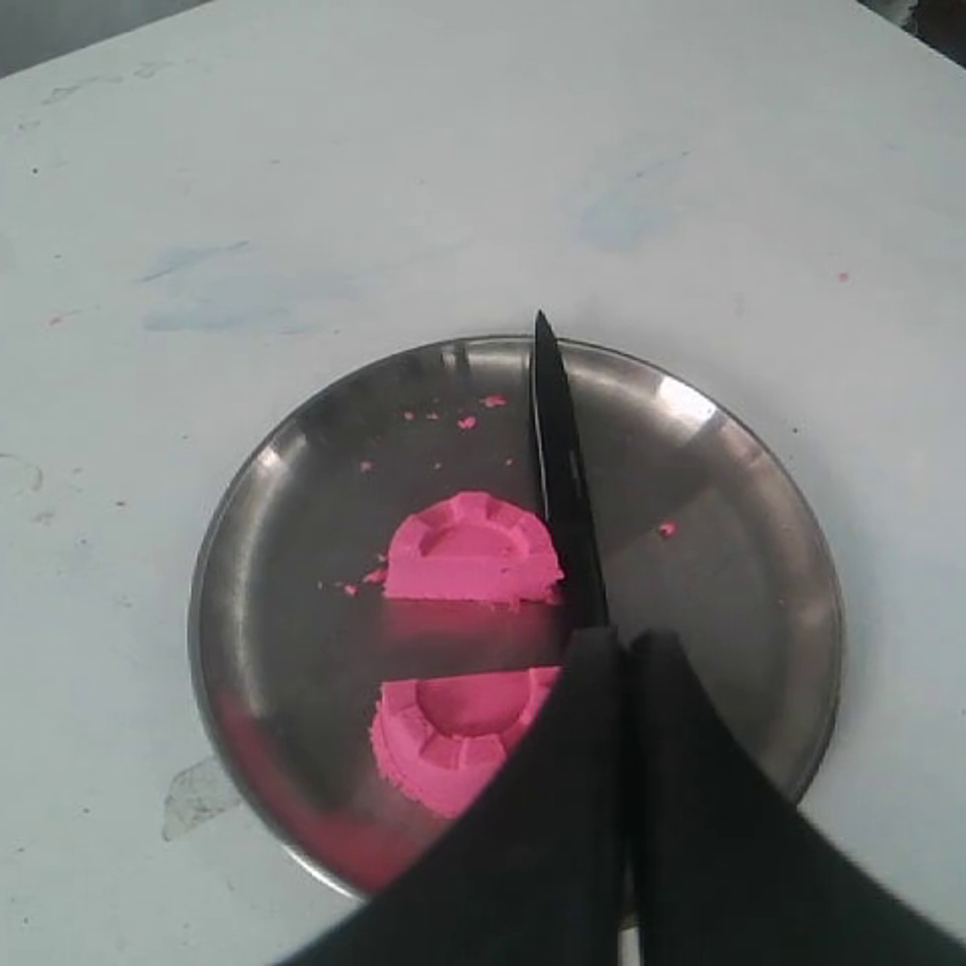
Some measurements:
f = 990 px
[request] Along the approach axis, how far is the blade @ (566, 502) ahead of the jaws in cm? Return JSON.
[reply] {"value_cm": 30}
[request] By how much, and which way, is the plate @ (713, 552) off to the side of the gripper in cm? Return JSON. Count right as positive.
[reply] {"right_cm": 4}
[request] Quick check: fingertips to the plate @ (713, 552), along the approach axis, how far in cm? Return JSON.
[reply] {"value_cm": 30}
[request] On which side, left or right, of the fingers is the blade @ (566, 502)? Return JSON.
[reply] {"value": "left"}
